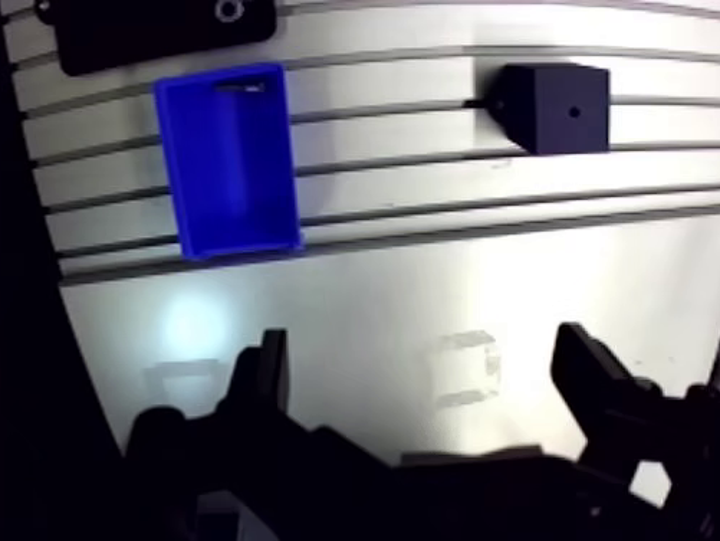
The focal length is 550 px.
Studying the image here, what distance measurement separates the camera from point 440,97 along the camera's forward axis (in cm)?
48.6

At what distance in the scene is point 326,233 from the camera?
53.1 centimetres

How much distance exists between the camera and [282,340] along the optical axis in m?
0.156

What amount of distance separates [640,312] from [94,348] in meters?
0.626

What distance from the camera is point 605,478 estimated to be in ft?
0.284

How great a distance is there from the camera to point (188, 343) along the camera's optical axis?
1.815 feet

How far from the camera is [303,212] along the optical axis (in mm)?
519

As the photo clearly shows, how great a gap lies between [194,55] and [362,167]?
18.7cm

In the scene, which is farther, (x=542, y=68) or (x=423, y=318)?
(x=423, y=318)

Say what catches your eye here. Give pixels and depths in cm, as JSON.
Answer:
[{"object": "blue rectangular plastic bin", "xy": [230, 180], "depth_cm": 50.0}]

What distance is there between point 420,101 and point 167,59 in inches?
9.18

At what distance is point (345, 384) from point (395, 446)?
4.54 inches

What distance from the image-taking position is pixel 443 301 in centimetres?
56.3

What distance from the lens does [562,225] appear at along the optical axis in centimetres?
54.8

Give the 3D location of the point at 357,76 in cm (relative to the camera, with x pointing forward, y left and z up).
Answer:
(47.2, 0.1, 17.3)

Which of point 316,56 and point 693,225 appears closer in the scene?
point 316,56

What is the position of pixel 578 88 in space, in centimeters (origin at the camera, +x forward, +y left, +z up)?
(42.4, -18.6, 15.3)

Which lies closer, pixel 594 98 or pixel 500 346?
pixel 594 98
